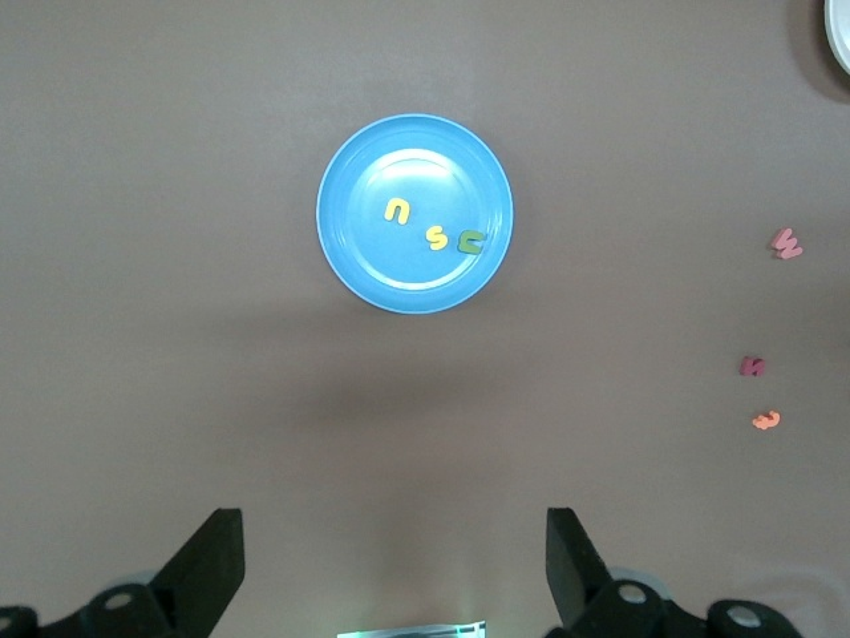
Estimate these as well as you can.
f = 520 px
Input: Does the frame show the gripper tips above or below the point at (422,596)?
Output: The gripper tips appear above the point at (422,596) in the frame.
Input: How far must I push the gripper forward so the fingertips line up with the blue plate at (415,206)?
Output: That'd be 15.1 inches.
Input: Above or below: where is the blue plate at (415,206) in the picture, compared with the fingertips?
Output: The blue plate at (415,206) appears above the fingertips in the picture.
